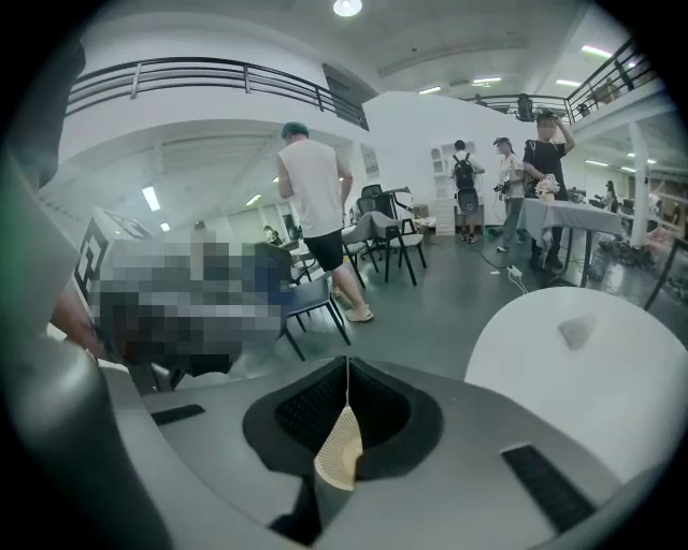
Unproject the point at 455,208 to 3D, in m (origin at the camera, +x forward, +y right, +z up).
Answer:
(2.929, 2.291, 1.395)

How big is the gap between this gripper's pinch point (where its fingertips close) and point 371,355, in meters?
1.02

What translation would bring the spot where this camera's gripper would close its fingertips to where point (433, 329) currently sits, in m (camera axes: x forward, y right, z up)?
(0.946, 0.629, -0.338)

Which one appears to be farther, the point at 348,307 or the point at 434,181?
the point at 434,181

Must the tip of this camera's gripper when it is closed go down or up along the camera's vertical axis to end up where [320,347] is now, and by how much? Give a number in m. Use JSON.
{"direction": "down", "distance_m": 0.495}

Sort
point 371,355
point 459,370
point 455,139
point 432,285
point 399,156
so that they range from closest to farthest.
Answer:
1. point 459,370
2. point 371,355
3. point 432,285
4. point 455,139
5. point 399,156

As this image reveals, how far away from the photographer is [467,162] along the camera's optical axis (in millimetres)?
2012

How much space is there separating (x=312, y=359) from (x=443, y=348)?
0.88m

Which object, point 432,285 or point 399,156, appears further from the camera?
point 399,156

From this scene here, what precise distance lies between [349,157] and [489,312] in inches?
152.66

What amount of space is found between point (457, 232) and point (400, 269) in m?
2.23

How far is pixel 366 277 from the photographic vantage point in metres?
2.12

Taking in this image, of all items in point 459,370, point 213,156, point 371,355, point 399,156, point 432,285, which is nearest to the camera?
point 459,370

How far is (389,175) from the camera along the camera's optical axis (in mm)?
3682

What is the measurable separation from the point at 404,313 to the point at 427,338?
327 mm

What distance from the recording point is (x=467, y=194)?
2225 mm

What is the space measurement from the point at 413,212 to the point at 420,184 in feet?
3.61

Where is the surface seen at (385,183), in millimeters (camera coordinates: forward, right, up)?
(3841, 1000, 2387)

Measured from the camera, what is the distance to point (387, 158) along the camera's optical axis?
11.510 feet

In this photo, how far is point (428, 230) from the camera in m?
3.72

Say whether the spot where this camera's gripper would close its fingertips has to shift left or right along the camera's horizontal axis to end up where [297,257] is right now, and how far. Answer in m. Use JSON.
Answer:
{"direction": "left", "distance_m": 0.720}

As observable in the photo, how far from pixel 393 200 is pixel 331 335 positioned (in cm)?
260.7

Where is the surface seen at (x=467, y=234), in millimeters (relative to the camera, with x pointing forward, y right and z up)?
(2712, 2351, 786)

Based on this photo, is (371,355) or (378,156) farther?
(378,156)

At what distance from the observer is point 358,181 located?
3.40m

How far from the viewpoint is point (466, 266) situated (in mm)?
1746

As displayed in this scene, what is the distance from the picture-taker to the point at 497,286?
4.074 ft
